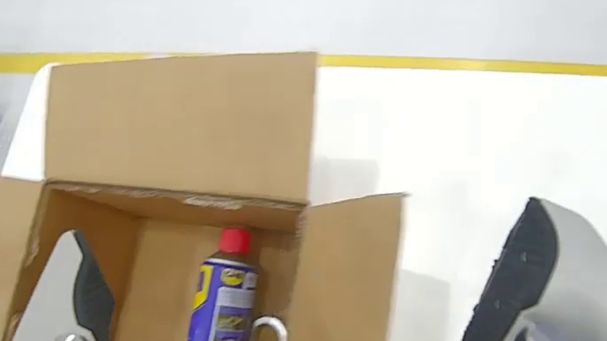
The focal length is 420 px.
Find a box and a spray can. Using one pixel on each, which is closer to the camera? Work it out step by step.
Box: pixel (159, 153), depth ≈ 37.5 cm
Spray can: pixel (222, 302), depth ≈ 44.0 cm
Depths: 37.5 < 44.0
Closer: box
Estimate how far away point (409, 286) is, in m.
0.45
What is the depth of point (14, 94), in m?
1.76
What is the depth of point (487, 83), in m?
0.47
